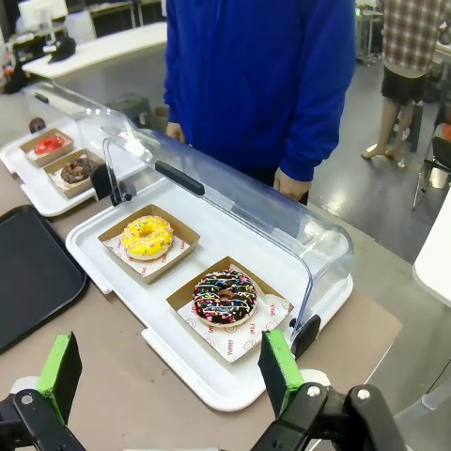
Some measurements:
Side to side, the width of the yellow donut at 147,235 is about 8.7 centimeters.
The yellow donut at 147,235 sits 59.9 centimeters from the camera.
